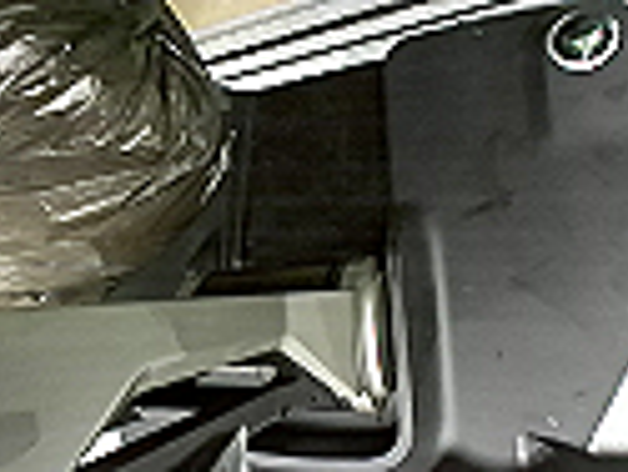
### Which is further off, the point at column 464, row 158 or the point at column 153, row 92?
the point at column 464, row 158

### Say which is nearer to the lens: the point at column 354, row 27 or the point at column 288, row 359.
the point at column 288, row 359

### Find the distance between the point at column 419, row 62 and the camera.
39.6 centimeters

### Let me know the depth of the point at column 158, row 198.
30.9 centimeters

### Range to the point at column 540, row 268?
35.0 centimeters

